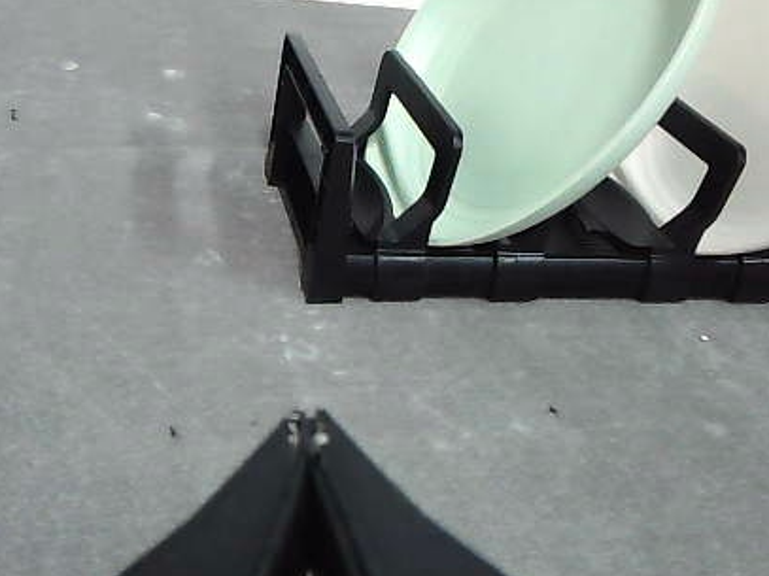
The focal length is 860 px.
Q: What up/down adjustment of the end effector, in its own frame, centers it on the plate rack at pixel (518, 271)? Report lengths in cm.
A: 6.6 down
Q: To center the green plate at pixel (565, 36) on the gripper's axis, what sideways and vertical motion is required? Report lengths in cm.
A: 12.0 right, then 3.2 up
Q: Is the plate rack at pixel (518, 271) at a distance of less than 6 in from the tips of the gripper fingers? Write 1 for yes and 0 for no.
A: 0
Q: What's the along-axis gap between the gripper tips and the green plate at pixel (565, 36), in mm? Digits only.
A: 297
